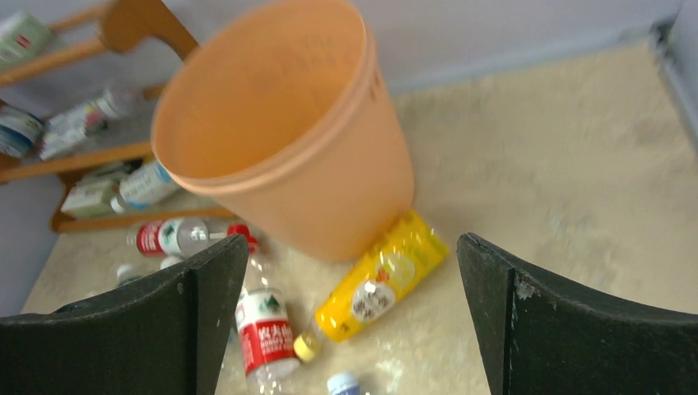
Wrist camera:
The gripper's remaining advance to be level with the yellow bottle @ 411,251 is 11.9 centimeters.
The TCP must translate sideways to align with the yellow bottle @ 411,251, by 6.2 centimeters to the right.
